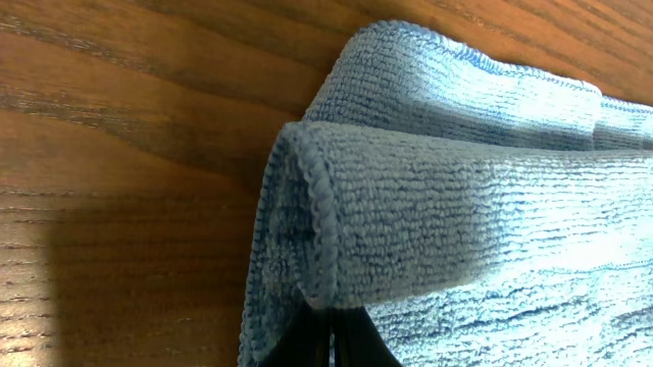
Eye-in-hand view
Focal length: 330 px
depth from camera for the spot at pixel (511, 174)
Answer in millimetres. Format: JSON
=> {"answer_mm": 91}
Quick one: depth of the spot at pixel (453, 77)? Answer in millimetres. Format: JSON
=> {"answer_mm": 108}
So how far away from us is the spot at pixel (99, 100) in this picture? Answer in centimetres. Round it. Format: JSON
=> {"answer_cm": 7}
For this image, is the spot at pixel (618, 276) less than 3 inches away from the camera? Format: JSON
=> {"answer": false}
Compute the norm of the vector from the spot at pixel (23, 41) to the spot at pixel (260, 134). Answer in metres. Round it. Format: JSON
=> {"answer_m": 0.05}
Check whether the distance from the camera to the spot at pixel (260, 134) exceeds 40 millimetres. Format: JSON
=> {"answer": true}
